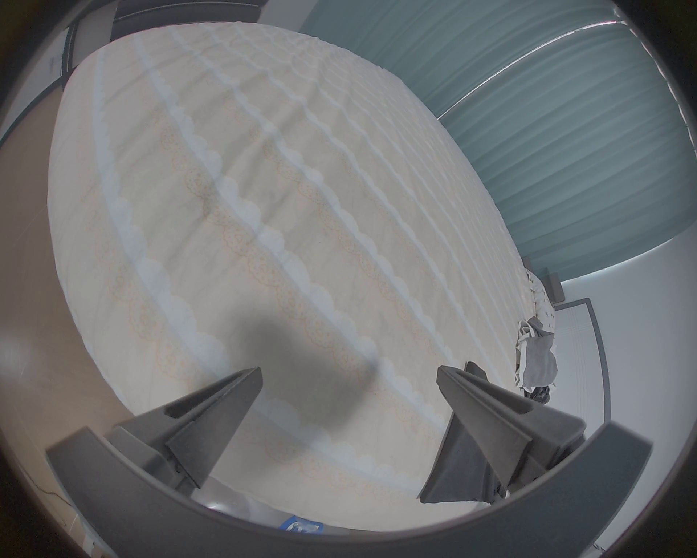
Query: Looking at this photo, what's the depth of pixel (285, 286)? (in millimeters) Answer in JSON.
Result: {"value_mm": 127}
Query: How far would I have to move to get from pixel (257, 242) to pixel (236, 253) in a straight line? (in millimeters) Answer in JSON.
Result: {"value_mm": 17}
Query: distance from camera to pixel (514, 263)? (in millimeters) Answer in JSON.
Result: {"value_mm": 741}
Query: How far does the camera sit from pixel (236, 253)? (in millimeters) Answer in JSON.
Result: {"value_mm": 113}
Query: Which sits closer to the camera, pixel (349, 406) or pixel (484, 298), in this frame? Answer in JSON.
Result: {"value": "pixel (349, 406)"}
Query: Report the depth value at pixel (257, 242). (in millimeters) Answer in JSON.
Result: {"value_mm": 123}
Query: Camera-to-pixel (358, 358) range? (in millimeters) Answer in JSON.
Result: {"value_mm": 143}
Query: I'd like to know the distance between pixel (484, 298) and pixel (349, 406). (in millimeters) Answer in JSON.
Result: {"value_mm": 353}
